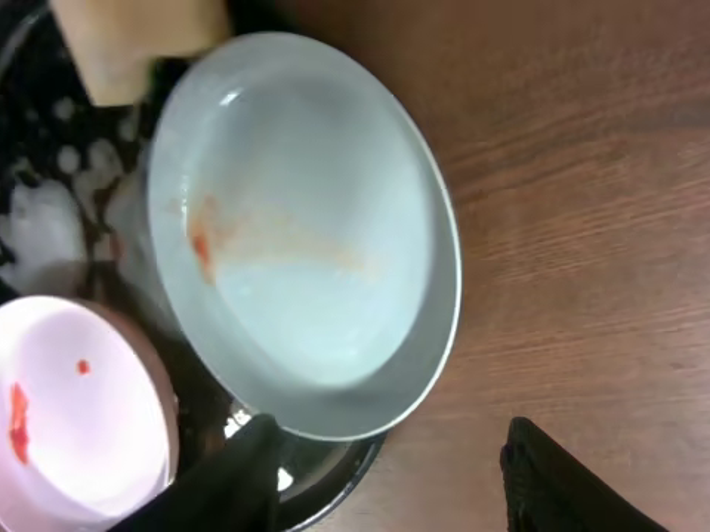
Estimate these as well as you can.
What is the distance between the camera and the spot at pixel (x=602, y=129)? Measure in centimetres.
18.7 cm
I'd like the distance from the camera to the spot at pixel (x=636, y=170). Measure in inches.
7.3 in
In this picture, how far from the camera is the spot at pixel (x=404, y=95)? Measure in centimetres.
22.0 cm
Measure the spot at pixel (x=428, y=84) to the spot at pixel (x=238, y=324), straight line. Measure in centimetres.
17.1 cm
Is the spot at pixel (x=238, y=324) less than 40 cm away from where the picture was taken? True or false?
True
